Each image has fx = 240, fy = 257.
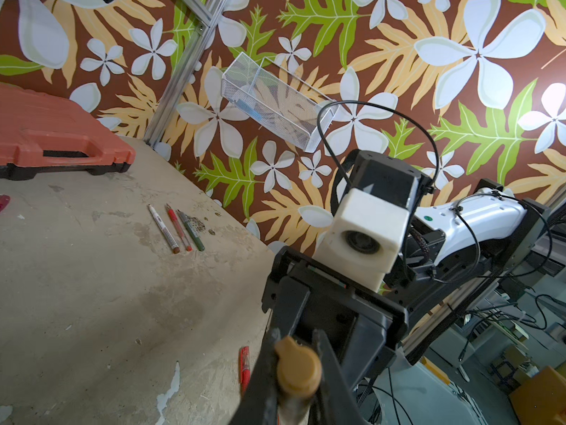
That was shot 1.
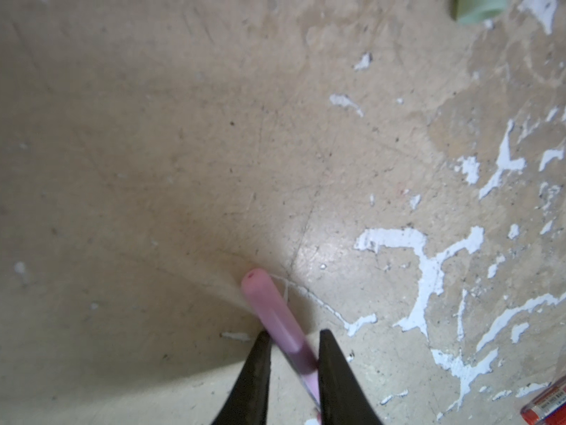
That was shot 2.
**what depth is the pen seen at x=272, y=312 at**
86 millimeters

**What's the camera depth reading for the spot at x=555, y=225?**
125 millimeters

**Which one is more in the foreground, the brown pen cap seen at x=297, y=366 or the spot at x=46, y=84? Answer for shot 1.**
the brown pen cap seen at x=297, y=366

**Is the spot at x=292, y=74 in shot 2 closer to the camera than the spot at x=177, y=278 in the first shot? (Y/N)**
Y

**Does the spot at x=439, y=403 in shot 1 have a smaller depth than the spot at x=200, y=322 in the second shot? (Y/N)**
N

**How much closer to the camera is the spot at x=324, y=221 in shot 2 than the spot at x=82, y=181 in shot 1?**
363 millimeters

